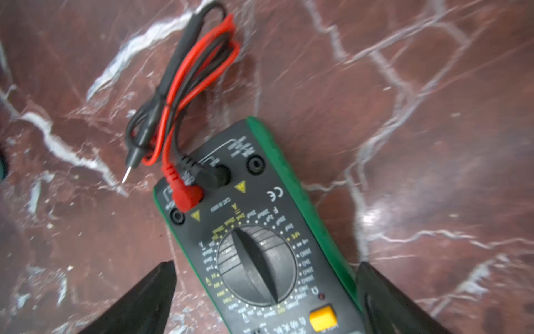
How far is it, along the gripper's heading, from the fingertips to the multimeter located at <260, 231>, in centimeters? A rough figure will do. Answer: Roughly 1 centimeter
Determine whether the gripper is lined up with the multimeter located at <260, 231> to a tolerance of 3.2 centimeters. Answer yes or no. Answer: Yes
